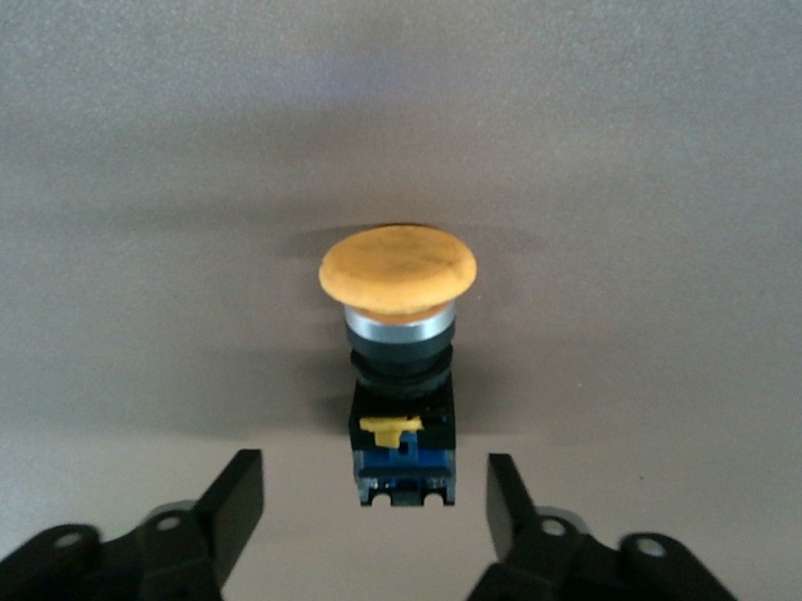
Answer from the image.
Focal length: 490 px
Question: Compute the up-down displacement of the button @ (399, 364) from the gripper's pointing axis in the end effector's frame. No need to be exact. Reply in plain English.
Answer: According to the wrist camera, the button @ (399, 364) sits relative to the claw's center line at 52 millimetres up.

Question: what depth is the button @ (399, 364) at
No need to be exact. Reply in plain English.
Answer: From the viewpoint of this photo, the button @ (399, 364) is 118 millimetres away.

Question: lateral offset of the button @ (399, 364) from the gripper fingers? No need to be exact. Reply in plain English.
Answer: The side offset from the fingertips to the button @ (399, 364) works out to 9 millimetres to the right.

